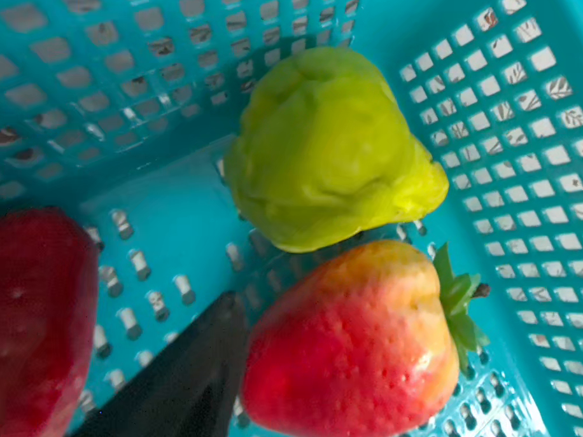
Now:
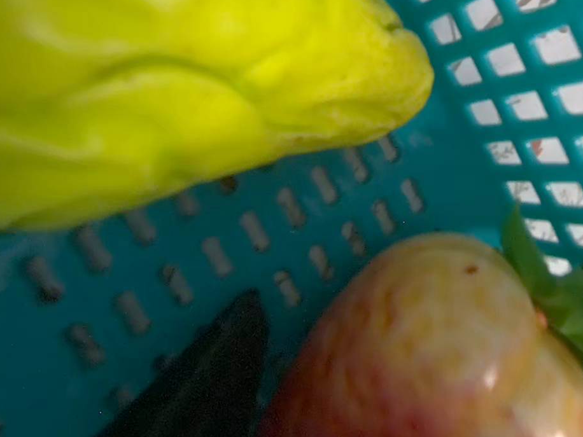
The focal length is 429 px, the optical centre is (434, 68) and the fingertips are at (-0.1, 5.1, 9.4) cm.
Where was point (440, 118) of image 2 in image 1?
[451, 205]
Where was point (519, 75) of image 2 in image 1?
[489, 183]
